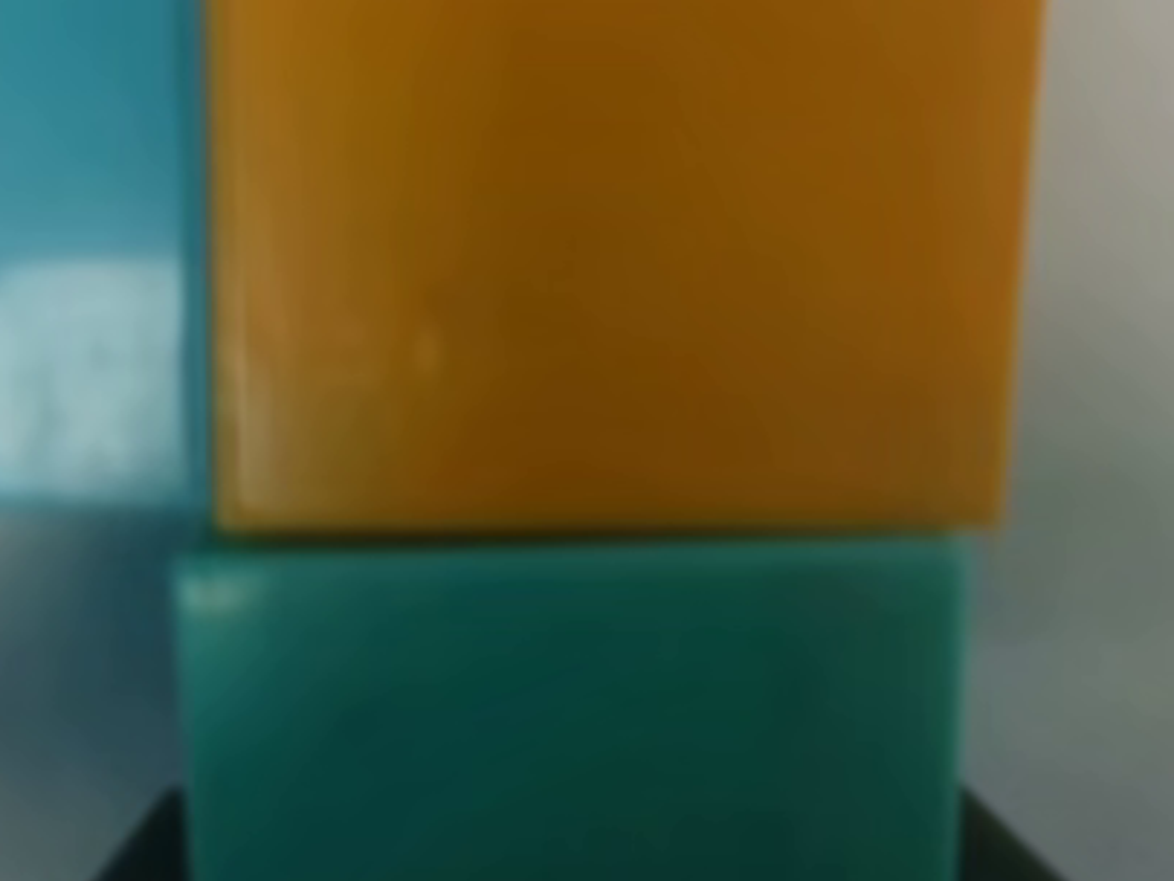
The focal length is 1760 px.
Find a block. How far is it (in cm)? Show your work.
Location: (572, 833)
Edge pixels: (192, 828), (955, 828)
Apparent size = 955 - 192 = 763 px
Actual size ≈ 3.9 cm
Distance = focal length × actual size / apparent size = 1760 × 3.9 / 763 = 9.0 cm
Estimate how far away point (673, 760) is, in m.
0.087
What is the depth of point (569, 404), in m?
0.087
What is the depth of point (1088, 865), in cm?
13.5
